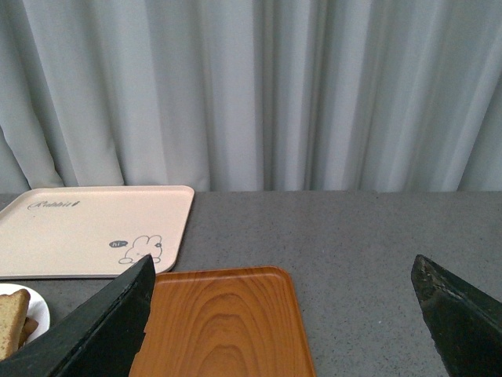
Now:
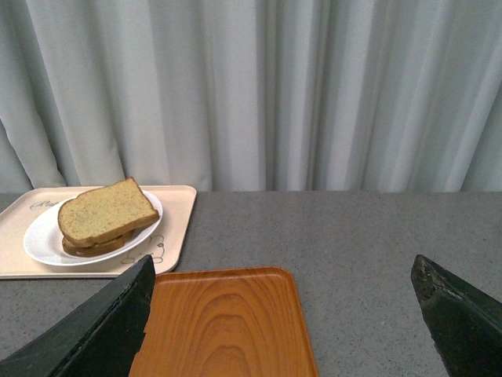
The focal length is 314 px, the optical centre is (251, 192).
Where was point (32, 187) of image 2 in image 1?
[29, 187]
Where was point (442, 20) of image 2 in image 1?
[438, 20]
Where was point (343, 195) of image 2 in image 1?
[340, 195]
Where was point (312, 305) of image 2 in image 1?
[309, 305]
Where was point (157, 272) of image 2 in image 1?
[156, 272]
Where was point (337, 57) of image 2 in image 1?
[334, 57]
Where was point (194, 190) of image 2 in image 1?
[192, 190]
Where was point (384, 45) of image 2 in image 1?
[381, 45]
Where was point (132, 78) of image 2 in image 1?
[130, 79]
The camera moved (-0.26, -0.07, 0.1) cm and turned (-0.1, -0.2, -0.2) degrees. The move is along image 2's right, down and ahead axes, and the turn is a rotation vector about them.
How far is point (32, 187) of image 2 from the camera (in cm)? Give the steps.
Same point in image 1: (29, 187)
Lens distortion: small
Corrected for the turn = (29, 187) rotated by (0.1, 0.2, 0.2) degrees = (31, 186)
Shift in x = 31 − 32 = -1 px, too small to triangulate
Depth ≈ 70.0 cm
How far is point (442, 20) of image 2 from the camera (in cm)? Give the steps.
Same point in image 1: (438, 20)
Lens distortion: small
Corrected for the turn = (438, 20) rotated by (0.1, 0.2, 0.2) degrees = (440, 20)
Shift in x = 440 − 442 = -2 px, too small to triangulate
Depth ≈ 53.1 cm
